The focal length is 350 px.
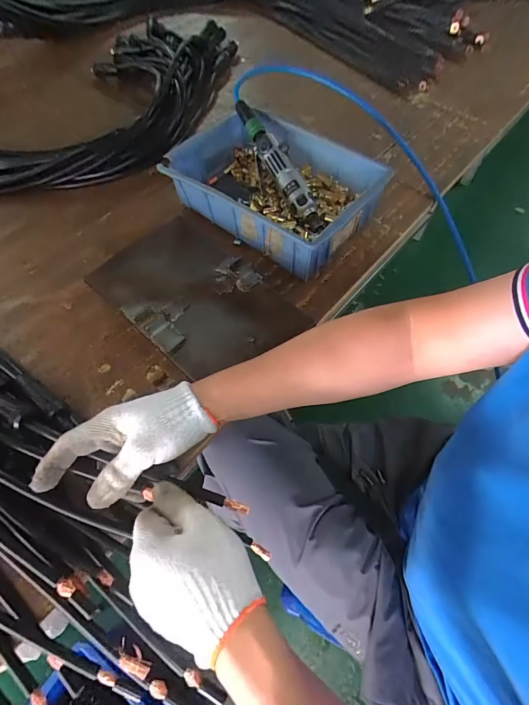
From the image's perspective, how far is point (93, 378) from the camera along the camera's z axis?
1.494ft

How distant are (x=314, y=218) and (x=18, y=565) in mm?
541

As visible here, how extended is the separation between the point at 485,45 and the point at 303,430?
1.04 meters

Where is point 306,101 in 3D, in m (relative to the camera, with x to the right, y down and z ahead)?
(0.086, -0.518, 0.727)

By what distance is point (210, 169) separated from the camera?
60.7 cm

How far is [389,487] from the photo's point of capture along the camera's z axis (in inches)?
19.52

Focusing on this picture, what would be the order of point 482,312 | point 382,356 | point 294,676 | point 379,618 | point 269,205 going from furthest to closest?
1. point 269,205
2. point 379,618
3. point 382,356
4. point 482,312
5. point 294,676

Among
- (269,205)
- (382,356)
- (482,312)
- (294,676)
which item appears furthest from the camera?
(269,205)

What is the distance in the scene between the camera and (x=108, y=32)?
810 mm

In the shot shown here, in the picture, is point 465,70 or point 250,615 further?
point 465,70

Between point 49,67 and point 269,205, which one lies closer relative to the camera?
point 269,205

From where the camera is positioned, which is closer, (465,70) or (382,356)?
(382,356)

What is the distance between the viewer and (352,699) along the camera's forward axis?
87.0cm

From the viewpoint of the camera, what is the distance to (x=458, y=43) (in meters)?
0.83

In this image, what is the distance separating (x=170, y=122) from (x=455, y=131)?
556mm

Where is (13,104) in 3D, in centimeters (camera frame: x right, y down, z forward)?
(-46.0, -45.6, 64.7)

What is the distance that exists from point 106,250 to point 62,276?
8.0 centimetres

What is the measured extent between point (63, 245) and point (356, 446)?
571mm

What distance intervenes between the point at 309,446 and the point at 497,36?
1.11 meters

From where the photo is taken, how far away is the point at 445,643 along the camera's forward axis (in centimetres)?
35.4

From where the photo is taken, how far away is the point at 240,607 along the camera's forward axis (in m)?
0.24

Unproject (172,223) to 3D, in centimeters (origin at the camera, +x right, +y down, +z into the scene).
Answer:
(-14.6, -20.7, 56.3)

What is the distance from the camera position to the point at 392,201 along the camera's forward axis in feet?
2.02
